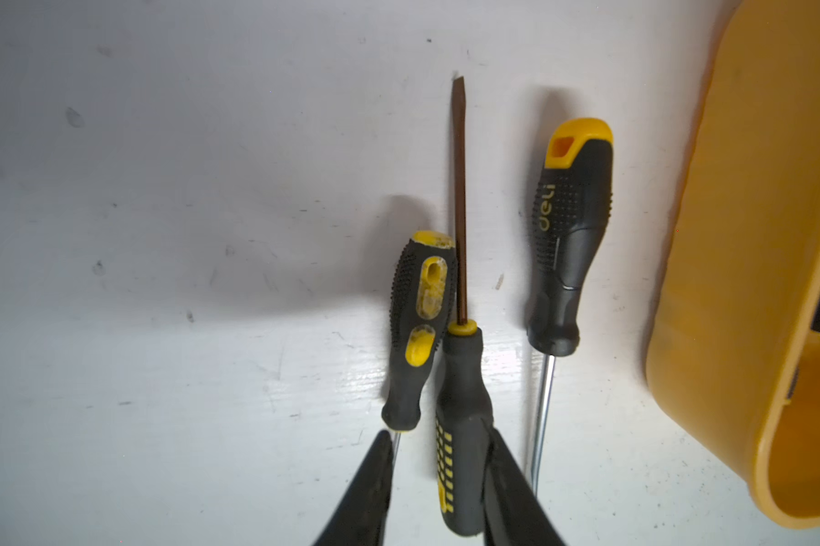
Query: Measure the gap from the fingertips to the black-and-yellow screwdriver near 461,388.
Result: Distance is 0.040 meters.
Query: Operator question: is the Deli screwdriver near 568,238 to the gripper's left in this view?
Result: no
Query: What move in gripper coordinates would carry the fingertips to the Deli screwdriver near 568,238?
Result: Using the gripper's own axes, the move from the fingertips to the Deli screwdriver near 568,238 is 0.054 meters to the right, 0.042 meters up and 0.053 meters forward.
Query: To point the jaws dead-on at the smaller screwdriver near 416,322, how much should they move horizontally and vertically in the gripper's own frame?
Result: 0.008 meters to the left and 0.017 meters up should do it.
